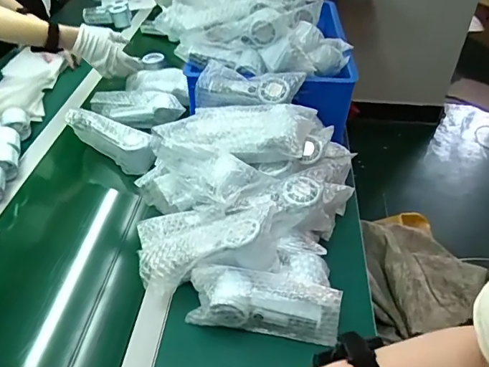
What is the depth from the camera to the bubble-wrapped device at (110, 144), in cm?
89.7
